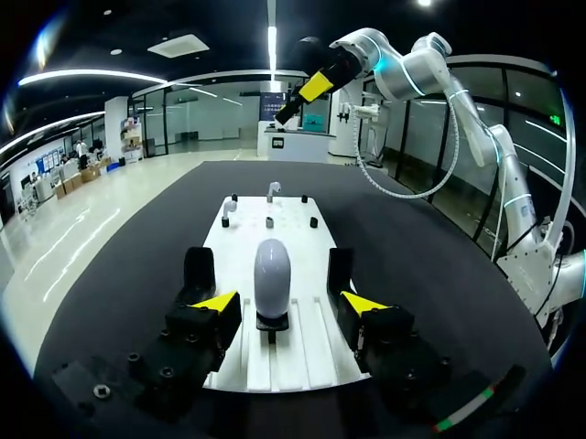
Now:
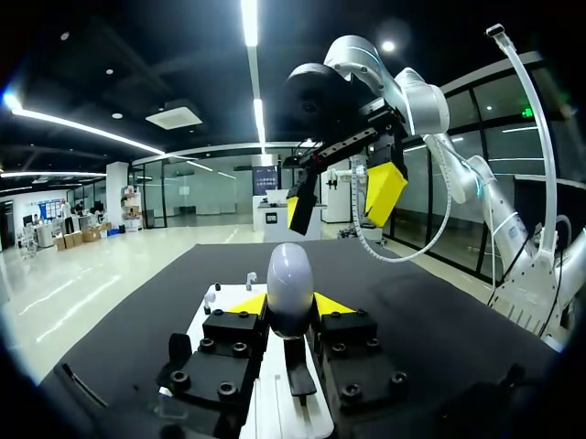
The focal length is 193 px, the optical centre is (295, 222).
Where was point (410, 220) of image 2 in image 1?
[417, 168]
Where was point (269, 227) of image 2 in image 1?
[275, 152]
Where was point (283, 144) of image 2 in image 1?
[294, 73]
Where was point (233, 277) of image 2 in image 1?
[250, 190]
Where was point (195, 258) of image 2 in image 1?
[203, 174]
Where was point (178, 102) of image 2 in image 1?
[183, 31]
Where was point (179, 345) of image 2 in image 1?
[197, 262]
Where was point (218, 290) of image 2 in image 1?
[235, 201]
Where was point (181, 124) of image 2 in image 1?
[186, 52]
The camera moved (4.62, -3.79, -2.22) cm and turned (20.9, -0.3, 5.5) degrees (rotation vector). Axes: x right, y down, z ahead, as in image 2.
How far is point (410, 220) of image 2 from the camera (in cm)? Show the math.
In image 1: (417, 168)
Lens distortion: too large to triangulate
Depth ≈ 280.2 cm
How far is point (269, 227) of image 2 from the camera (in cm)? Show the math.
In image 1: (275, 152)
Lens distortion: small
Without the rotation = (275, 152) rotated by (-20.9, 0.3, -5.5) degrees = (274, 227)
Shift in x = 274 − 269 = 5 px, too small to triangulate
Depth ≈ 246.5 cm
